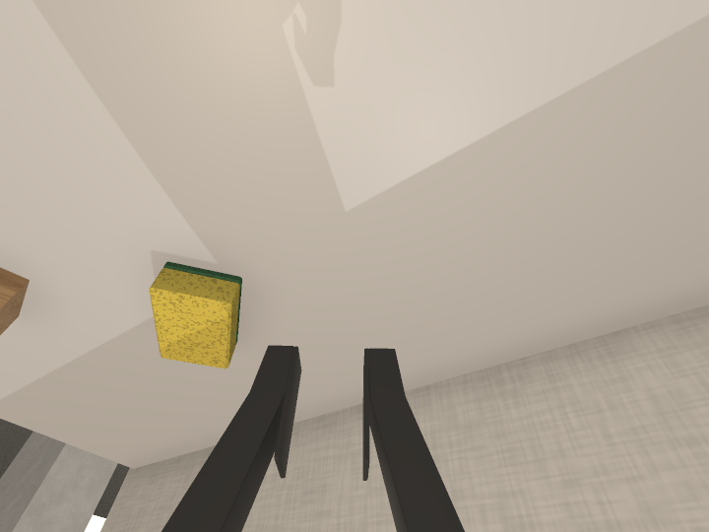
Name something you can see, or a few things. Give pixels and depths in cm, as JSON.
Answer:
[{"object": "sponge", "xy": [196, 314], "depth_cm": 26.4}]

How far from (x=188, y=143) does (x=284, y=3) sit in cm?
9.2

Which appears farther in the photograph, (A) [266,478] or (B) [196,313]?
(A) [266,478]

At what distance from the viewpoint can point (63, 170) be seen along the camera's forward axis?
8.82 inches

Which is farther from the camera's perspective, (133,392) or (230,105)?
(133,392)

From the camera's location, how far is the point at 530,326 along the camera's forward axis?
1.001ft

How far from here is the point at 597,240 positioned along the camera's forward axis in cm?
24.3

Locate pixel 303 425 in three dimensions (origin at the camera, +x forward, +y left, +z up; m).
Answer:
(0.432, 0.061, -0.190)

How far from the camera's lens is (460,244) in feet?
0.821

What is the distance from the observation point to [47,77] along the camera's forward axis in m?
0.188

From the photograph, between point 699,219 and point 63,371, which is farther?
point 63,371

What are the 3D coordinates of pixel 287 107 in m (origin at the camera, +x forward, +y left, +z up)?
(0.193, 0.036, 0.085)

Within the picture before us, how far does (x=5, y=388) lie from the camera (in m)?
0.414

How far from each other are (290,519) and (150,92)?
387 millimetres

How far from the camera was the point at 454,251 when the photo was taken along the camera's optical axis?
0.835 ft

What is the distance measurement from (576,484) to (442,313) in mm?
148

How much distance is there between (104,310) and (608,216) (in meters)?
0.394

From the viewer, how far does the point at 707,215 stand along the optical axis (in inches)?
8.94
